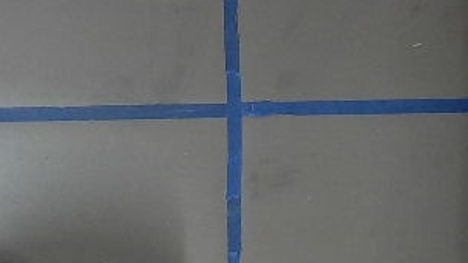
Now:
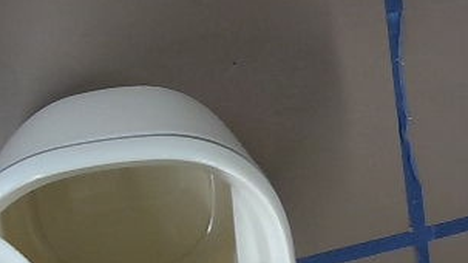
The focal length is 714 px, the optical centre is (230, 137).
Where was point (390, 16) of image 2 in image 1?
[230, 254]
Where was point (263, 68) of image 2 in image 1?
out of view
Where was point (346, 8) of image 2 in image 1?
[197, 242]
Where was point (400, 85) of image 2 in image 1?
out of view
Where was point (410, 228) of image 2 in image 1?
out of view
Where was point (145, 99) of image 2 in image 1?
out of view
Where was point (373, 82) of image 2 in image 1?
out of view
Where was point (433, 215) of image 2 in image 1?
out of view
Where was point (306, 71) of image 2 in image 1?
out of view
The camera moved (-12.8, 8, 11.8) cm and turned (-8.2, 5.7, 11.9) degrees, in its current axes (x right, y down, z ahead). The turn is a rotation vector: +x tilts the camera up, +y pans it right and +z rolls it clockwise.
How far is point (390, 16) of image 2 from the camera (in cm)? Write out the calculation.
Match in image 1: (230, 254)
Lens distortion: small
Corrected for the turn = (230, 254) rotated by (8.2, -5.7, -11.9) degrees = (173, 157)
Parallax in x = 173 − 390 = -217 px
Pixels from centre = 173 − 230 = -57 px
Depth = (focal length × move right − pixels from centre × move ahead) / parallax = (714 × (-12.8) − (-57) × 11.8) / (-217) = (-9139.2 − (-672.6)) / (-217) = -8466.6 / (-217) = 39.0 cm
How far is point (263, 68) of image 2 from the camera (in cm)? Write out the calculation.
Match in image 1: out of view, so can't triangulate
Depth by eye ≈ 38.9 cm
